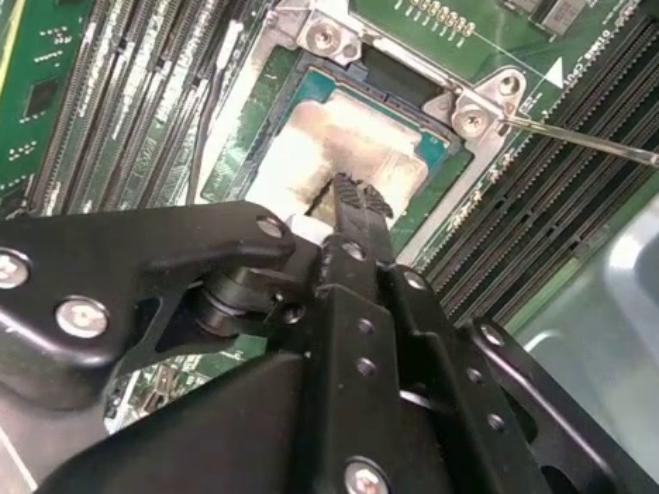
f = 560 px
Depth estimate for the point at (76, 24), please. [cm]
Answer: 13.2 centimeters
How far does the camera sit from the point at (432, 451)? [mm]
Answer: 83 millimeters
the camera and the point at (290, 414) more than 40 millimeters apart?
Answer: yes
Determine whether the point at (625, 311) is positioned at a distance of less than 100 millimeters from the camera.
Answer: no
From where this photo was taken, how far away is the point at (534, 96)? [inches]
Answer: 6.1 inches
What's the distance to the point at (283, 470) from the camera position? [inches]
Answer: 2.6 inches
